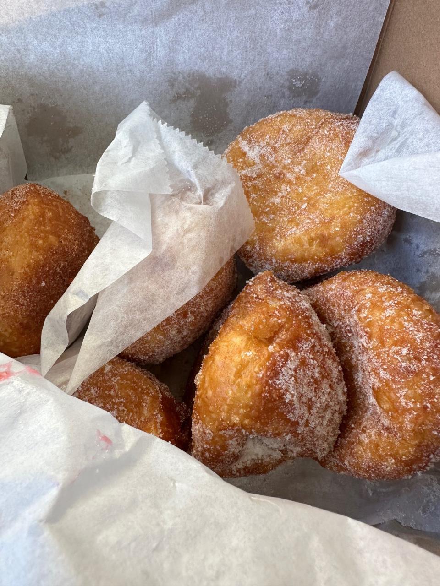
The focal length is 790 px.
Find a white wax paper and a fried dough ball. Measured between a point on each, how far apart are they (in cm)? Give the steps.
White wax paper: at (146, 241), depth: about 36.5 cm
Fried dough ball: at (267, 384), depth: about 33.6 cm
Gap in the image plane: about 8.3 cm
Depth gap = 36.5 - 33.6 = 2.9 cm
Total distance = sqrt(gap in the image plane^2 + depth gap^2) = sqrt(8.3^2 + 2.9^2) = 8.8 cm
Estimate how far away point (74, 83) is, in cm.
44.3
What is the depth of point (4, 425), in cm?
30.9
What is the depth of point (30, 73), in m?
0.436
